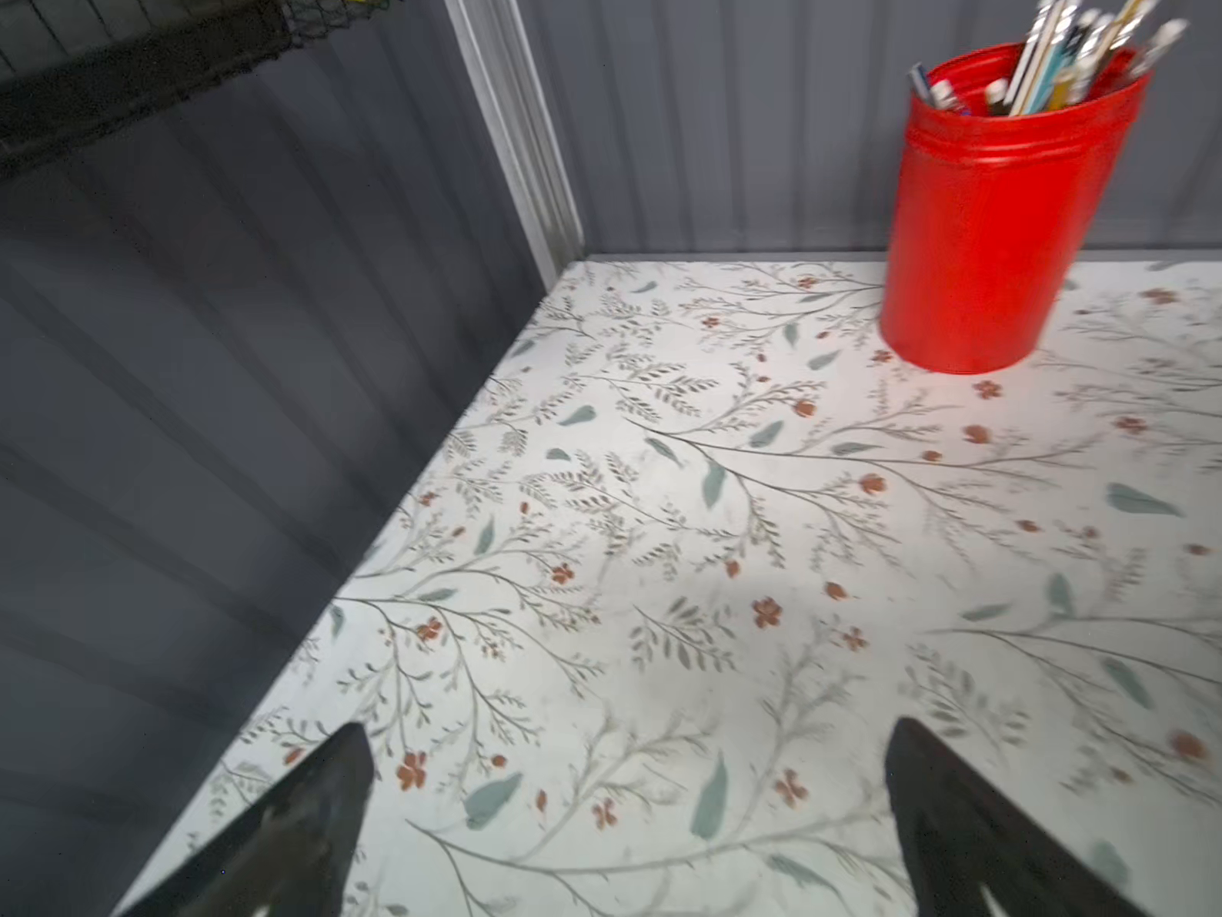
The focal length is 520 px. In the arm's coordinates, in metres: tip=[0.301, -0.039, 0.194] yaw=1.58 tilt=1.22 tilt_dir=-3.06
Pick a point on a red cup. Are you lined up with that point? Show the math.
Red cup: at (998, 232)
Spot straight below the gripper: (700, 880)
Offset right in the picture ~ 0.203 m
Offset up in the picture ~ 0.255 m
Picture right, in the arm's axes = (cos(yaw), sin(yaw)) = (cos(1.58), sin(1.58)) = (-0.009, 1.000)
Picture up, in the arm's axes = (-sin(yaw), cos(yaw)) = (-1.000, -0.009)
Move = offset right * picture right + offset up * picture up = 0.203 * (-0.009, 1.000) + 0.255 * (-1.000, -0.009) = (-0.257, 0.201) m
New position = tip + move = (0.301, -0.039) + (-0.257, 0.201) = (0.044, 0.162) m
Distance to move = sqrt((-0.257)**2 + 0.201**2) = 0.326 m
Lined up (within 0.02 m)? 0.326 >= 0.02, so no
